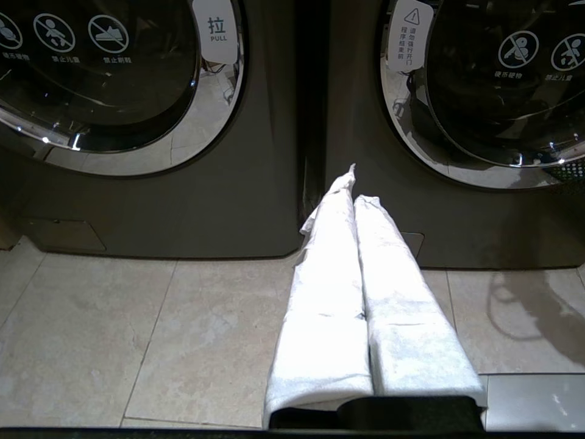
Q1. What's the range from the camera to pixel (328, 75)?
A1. Around 64.6 centimetres.

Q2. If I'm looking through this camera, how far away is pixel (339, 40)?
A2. Around 59.3 centimetres.

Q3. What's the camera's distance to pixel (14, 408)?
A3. Around 81.7 centimetres.

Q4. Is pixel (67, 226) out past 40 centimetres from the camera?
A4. Yes.

